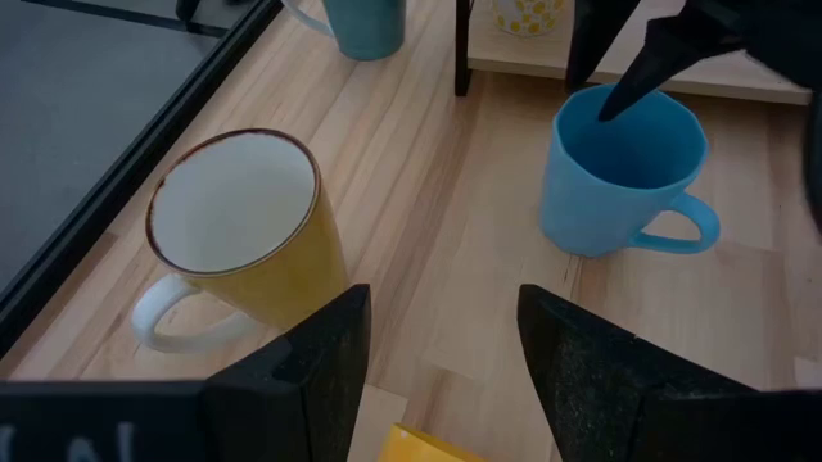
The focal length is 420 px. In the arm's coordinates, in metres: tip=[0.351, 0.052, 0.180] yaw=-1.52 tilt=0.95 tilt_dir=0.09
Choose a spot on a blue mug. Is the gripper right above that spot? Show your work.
Blue mug: at (626, 162)
Going straight down, the gripper lands at: (448, 432)
Error right in the image ≈ 0.132 m
Error up in the image ≈ 0.162 m
Image right, in the arm's axes = (cos(yaw), sin(yaw)) = (cos(-1.52), sin(-1.52)) = (0.051, -0.999)
Image up, in the arm's axes = (-sin(yaw), cos(yaw)) = (0.999, 0.051)
Move = error right × image right + error up × image up = 0.132 × (0.051, -0.999) + 0.162 × (0.999, 0.051) = (0.169, -0.124) m
New position = tip + move = (0.351, 0.052) + (0.169, -0.124) = (0.520, -0.072) m
Distance to move = √(0.169² + (-0.124)²) = 0.210 m
Lined up (within 0.02 m)? 0.210 ≥ 0.02, so no
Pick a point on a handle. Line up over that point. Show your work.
Handle: at (172, 289)
Going straight down, the gripper lands at: (448, 432)
Error right in the image ≈ -0.140 m
Error up in the image ≈ 0.051 m
Image right, in the arm's axes = (cos(yaw), sin(yaw)) = (cos(-1.52), sin(-1.52)) = (0.051, -0.999)
Image up, in the arm's axes = (-sin(yaw), cos(yaw)) = (0.999, 0.051)
Move = error right × image right + error up × image up = -0.140 × (0.051, -0.999) + 0.051 × (0.999, 0.051) = (0.044, 0.142) m
New position = tip + move = (0.351, 0.052) + (0.044, 0.142) = (0.395, 0.194) m
Distance to move = √(0.044² + 0.142²) = 0.149 m
Lined up already (within 0.02 m)? 0.149 ≥ 0.02, so no
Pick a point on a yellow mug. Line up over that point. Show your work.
Yellow mug: at (240, 229)
Going straight down, the gripper lands at: (448, 432)
Error right in the image ≈ -0.103 m
Error up in the image ≈ 0.076 m
Image right, in the arm's axes = (cos(yaw), sin(yaw)) = (cos(-1.52), sin(-1.52)) = (0.051, -0.999)
Image up, in the arm's axes = (-sin(yaw), cos(yaw)) = (0.999, 0.051)
Move = error right × image right + error up × image up = -0.103 × (0.051, -0.999) + 0.076 × (0.999, 0.051) = (0.071, 0.107) m
New position = tip + move = (0.351, 0.052) + (0.071, 0.107) = (0.422, 0.159) m
Distance to move = √(0.071² + 0.107²) = 0.128 m
Lined up already (within 0.02 m)? 0.128 ≥ 0.02, so no
